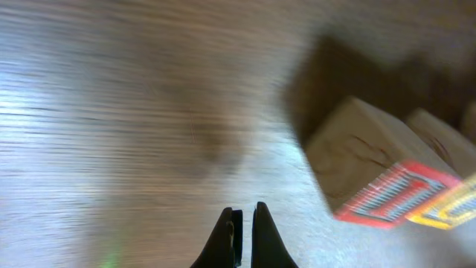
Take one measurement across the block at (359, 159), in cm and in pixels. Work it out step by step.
True size ~ 4.0 cm
Opposite edges: (323, 125), (411, 210)
Size in pixels = sqrt((411 - 323)**2 + (210 - 125)**2) = 122 px
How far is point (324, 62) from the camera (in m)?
0.073
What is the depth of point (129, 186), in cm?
9.8
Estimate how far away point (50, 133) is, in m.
0.076
